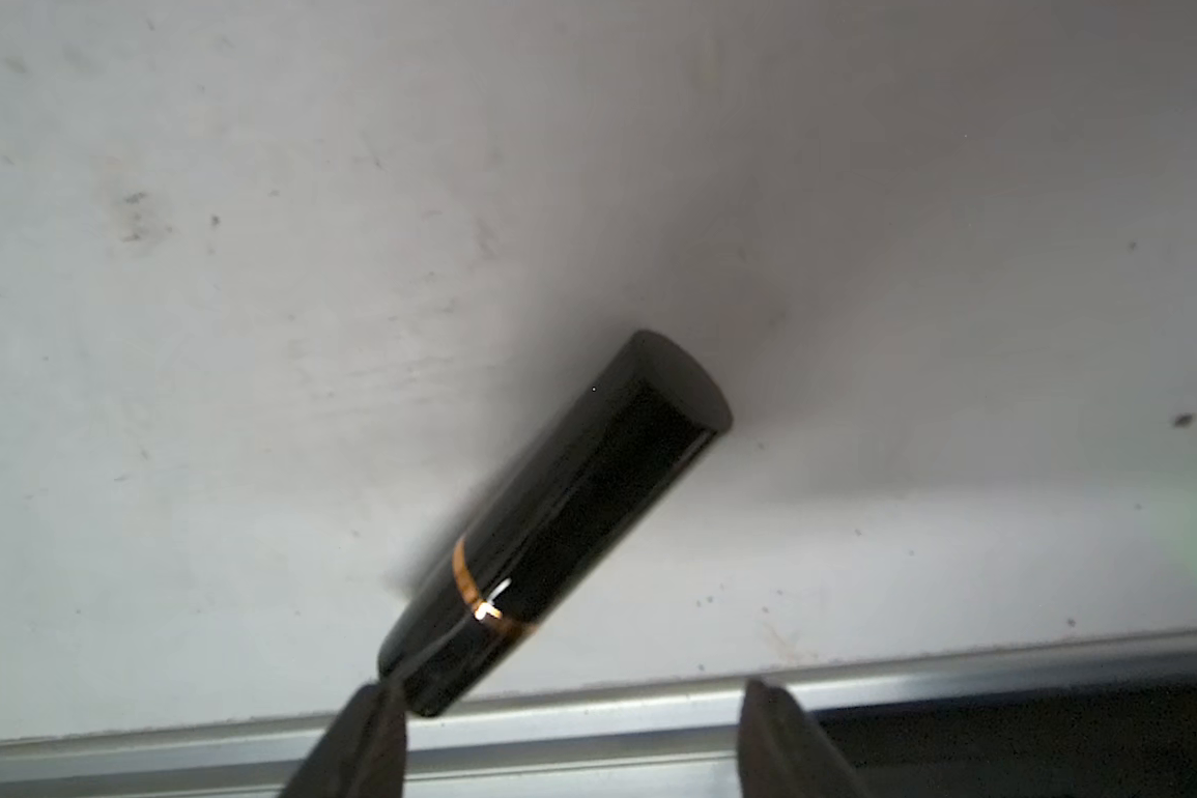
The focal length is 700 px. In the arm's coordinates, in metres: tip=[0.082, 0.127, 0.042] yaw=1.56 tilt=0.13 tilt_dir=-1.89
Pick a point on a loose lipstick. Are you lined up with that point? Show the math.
Loose lipstick: at (556, 518)
Going straight down, the gripper lands at: (580, 607)
Gap right in the image ≈ -0.004 m
Gap up in the image ≈ 0.015 m
Image right, in the arm's axes = (cos(yaw), sin(yaw)) = (cos(1.56), sin(1.56)) = (0.011, 1.000)
Image up, in the arm's axes = (-sin(yaw), cos(yaw)) = (-1.000, 0.011)
Move = gap right × image right + gap up × image up = -0.004 × (0.011, 1.000) + 0.015 × (-1.000, 0.011) = (-0.015, -0.004) m
Goal = tip + move = (0.082, 0.127) + (-0.015, -0.004) = (0.067, 0.123) m
Distance to move = √((-0.015)² + (-0.004)²) = 0.016 m
Lined up (within 0.02 m)? 0.016 < 0.02, so yes
